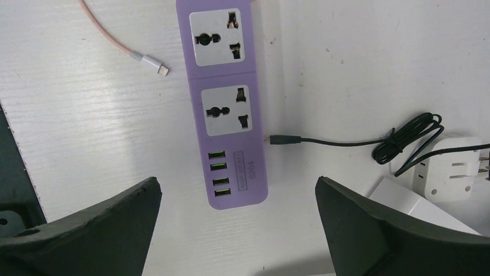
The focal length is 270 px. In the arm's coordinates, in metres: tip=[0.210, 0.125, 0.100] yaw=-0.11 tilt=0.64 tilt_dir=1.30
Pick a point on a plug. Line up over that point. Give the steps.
Plug: pixel (445, 173)
Going straight down, the gripper lands at: (231, 157)
Error right in the image ~ 0.201 m
Error up in the image ~ -0.027 m
Image right, in the arm's axes = (cos(yaw), sin(yaw)) = (cos(-0.11), sin(-0.11)) = (0.994, -0.110)
Image up, in the arm's axes = (-sin(yaw), cos(yaw)) = (0.110, 0.994)
Move = error right * image right + error up * image up = 0.201 * (0.994, -0.110) + (-0.027) * (0.110, 0.994) = (0.197, -0.049) m
New position = tip + move = (0.210, 0.125) + (0.197, -0.049) = (0.407, 0.076) m
Distance to move = sqrt(0.197**2 + (-0.049)**2) = 0.203 m
Lined up before the move (within 0.02 m)? 0.203 >= 0.02, so no
